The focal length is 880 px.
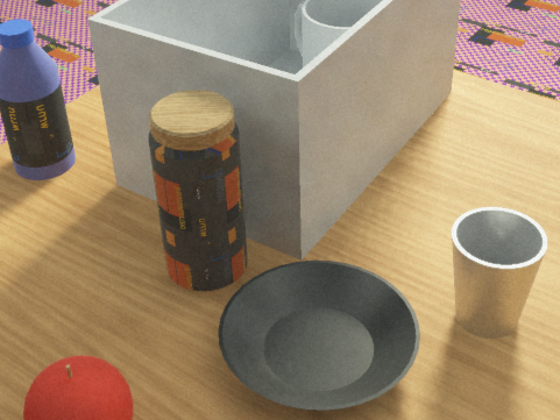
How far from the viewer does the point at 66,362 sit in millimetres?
566

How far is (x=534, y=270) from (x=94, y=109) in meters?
0.498

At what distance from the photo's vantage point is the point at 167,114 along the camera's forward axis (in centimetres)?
62.3

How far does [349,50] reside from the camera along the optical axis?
675 millimetres

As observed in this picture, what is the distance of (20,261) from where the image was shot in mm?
735

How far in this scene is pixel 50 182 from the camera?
0.819 metres

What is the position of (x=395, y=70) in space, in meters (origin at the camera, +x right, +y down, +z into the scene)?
(0.101, -0.122, 0.768)

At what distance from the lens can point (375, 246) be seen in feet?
2.420

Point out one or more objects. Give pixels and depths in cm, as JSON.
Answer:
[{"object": "jar", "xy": [199, 189], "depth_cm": 62.9}, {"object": "bottle", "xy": [32, 105], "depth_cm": 77.0}, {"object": "cup", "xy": [494, 285], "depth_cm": 61.3}, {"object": "plate", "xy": [319, 335], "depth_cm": 65.7}]

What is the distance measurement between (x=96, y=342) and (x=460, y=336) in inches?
10.64

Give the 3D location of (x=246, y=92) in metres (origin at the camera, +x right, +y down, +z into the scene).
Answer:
(-0.025, -0.088, 0.653)

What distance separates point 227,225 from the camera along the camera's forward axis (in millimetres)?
661

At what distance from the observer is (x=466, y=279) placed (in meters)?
0.625

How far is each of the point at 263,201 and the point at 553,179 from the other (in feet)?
0.901

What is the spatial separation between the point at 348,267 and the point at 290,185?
77 millimetres
